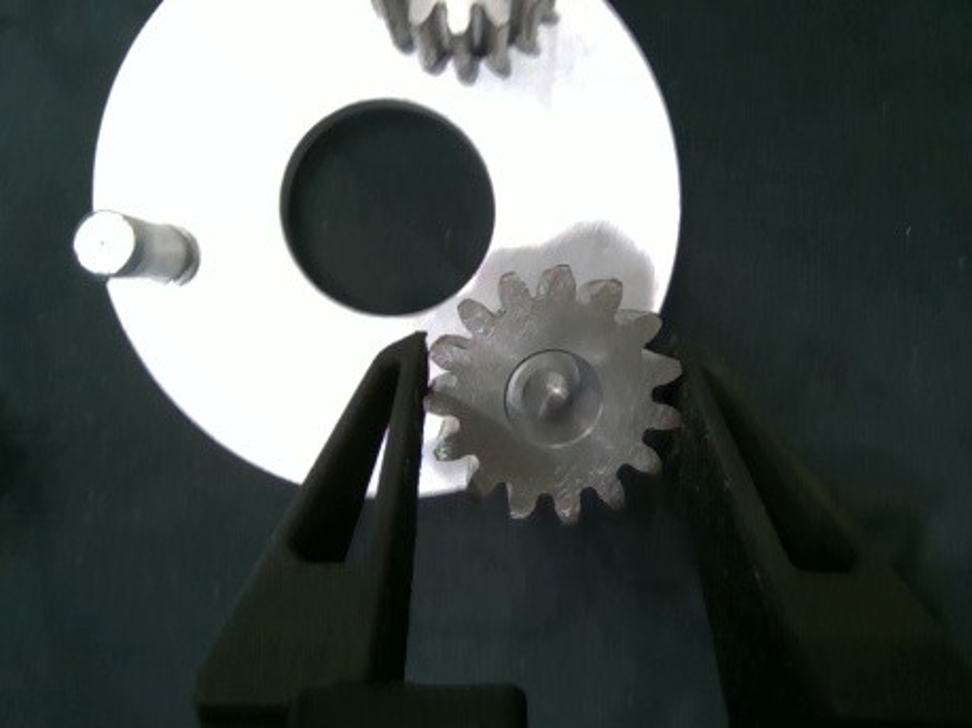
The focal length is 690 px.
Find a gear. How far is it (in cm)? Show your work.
Pixel: (541, 398)
Edges: (553, 267), (553, 502)
Size in pixels = 502 - 267 = 235 px
True size ≈ 3.9 cm
Depth = focal length * true size / size in pixels = 690 * 3.9 / 235 = 11.5 cm
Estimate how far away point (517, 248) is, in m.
0.160
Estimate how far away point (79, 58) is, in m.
0.161
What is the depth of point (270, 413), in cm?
16.4
